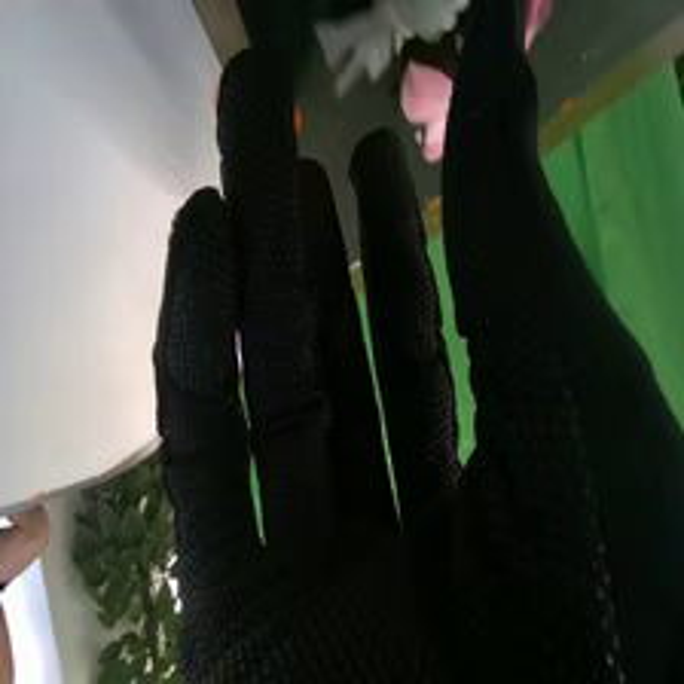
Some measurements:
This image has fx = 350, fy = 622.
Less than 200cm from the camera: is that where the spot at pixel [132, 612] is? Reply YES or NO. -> NO
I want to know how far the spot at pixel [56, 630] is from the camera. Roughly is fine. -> Approx. 230cm
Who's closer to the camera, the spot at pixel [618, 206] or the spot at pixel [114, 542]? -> The spot at pixel [618, 206]
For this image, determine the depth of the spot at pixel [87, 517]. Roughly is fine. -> Approx. 250cm
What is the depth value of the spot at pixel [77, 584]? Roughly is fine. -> Approx. 240cm
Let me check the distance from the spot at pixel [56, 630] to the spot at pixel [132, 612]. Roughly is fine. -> Approx. 44cm
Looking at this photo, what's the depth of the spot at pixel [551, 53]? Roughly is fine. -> Approx. 26cm
